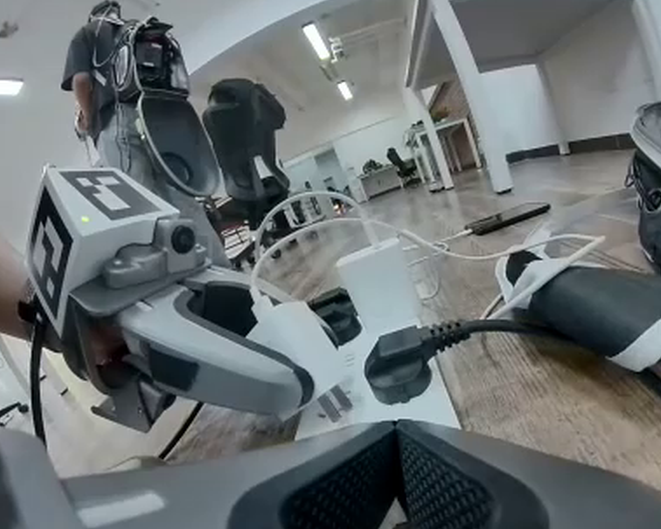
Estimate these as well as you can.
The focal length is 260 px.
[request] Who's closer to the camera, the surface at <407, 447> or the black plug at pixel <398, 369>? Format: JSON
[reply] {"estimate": "surface at <407, 447>"}
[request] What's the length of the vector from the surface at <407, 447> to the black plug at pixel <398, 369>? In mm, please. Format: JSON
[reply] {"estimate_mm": 45}
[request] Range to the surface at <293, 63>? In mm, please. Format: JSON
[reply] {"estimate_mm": 4849}
